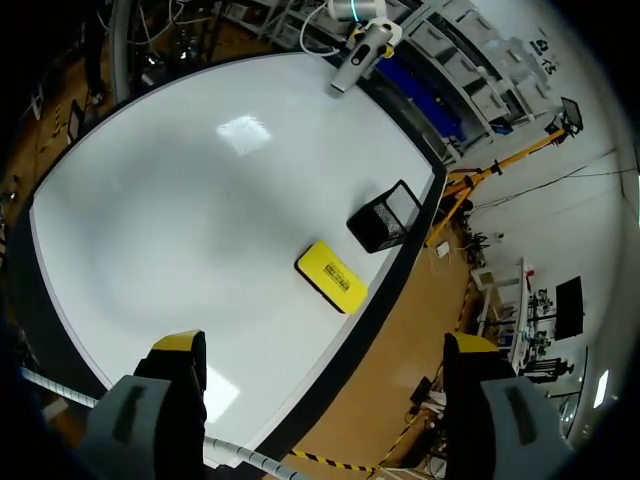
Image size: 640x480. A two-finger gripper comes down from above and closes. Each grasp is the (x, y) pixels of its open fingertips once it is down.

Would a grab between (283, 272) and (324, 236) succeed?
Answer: No

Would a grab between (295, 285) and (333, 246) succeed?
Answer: Yes

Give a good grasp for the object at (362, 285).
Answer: [[315, 302], [344, 261]]

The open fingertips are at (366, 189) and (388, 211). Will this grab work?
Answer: Yes

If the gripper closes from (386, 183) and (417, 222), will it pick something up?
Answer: Yes

